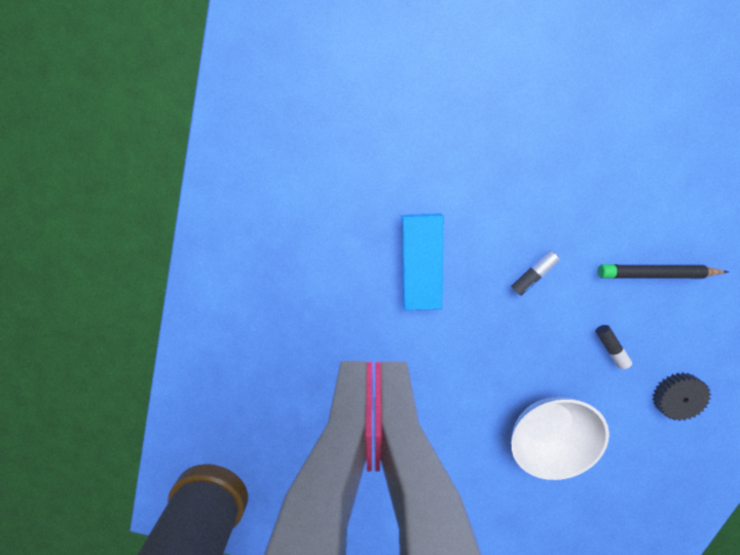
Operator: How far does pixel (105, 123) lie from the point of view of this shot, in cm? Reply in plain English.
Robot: The depth of pixel (105, 123) is 121.4 centimeters.
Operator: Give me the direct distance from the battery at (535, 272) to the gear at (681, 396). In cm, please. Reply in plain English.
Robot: The battery at (535, 272) and the gear at (681, 396) are 21.7 centimeters apart.
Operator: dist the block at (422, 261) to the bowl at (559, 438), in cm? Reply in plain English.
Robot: Between the block at (422, 261) and the bowl at (559, 438), the distance is 26.6 centimeters.
